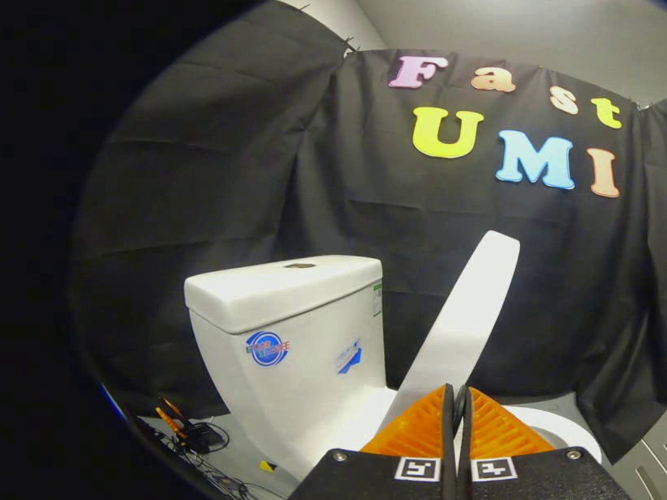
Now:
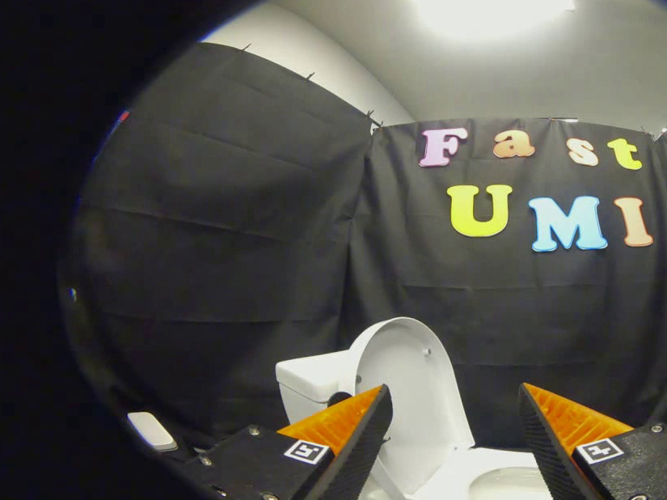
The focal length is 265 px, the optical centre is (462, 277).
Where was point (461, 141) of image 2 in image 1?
[439, 68]
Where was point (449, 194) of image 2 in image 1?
[415, 114]
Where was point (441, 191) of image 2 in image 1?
[408, 110]
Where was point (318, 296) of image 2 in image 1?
[256, 212]
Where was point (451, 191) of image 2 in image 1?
[418, 111]
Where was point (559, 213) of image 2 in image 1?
[529, 148]
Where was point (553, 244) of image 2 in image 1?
[518, 176]
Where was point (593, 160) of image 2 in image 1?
[573, 109]
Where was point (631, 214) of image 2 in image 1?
[601, 165]
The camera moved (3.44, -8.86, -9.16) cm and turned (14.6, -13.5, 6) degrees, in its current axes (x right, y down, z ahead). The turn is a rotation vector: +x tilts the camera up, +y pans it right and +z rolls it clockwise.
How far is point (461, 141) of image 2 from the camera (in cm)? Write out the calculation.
Same point in image 1: (439, 68)
Lens distortion: too large to triangulate
Depth ~ 150.0 cm
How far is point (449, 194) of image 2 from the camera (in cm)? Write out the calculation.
Same point in image 1: (415, 114)
Lens distortion: too large to triangulate
Depth ~ 137.6 cm
